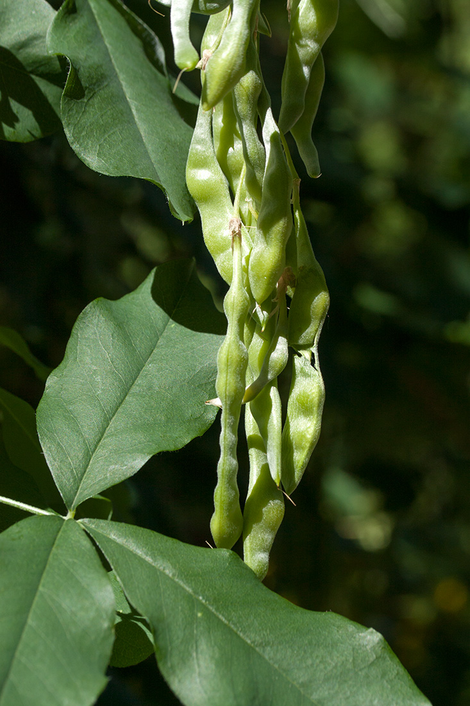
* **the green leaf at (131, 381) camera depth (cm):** 16.8
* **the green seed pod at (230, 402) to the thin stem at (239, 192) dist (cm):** 3.4
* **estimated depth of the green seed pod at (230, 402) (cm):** 14.9
